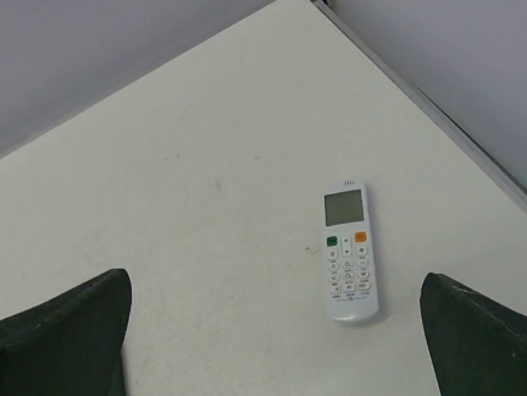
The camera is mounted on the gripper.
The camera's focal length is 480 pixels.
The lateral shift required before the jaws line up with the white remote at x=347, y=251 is 0.060 m right.
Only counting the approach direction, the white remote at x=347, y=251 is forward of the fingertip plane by 0.177 m.
